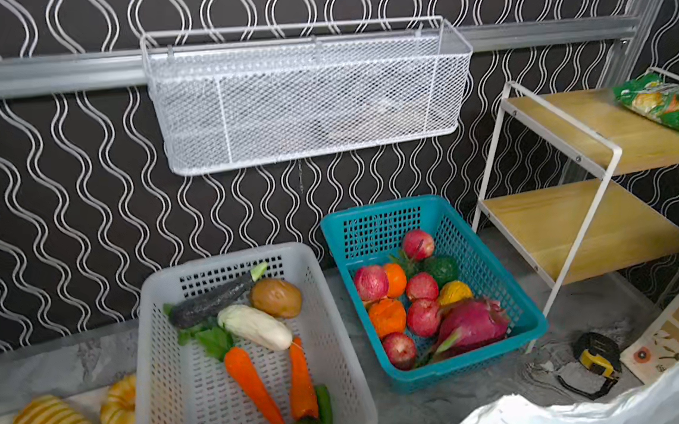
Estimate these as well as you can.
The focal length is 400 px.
Prompt: Is the distance from the camera to the spot at 411,394 greater than the distance to the spot at 538,153? True or false?
Response: False

Prompt: From where the camera sits, does the spot at 116,305 lie nearer than the spot at 551,373? True or false?
Response: False

Prompt: depth from camera for the spot at 226,408
(Unit: centimetres) A rough figure will do.
Response: Around 56 cm.

Prompt: What's the range from the camera to the spot at 258,379, in centimetres? A rough figure will do.
Response: Roughly 57 cm from the viewpoint.

Prompt: Find the depth of the spot at 476,325. (Unit: centimetres) A rough figure will do.
Response: 57 cm.

Prompt: Length of the straight line joining the spot at 476,325 and the spot at 116,305, in centimetres? A rough figure will do.
Response: Looks like 60 cm.

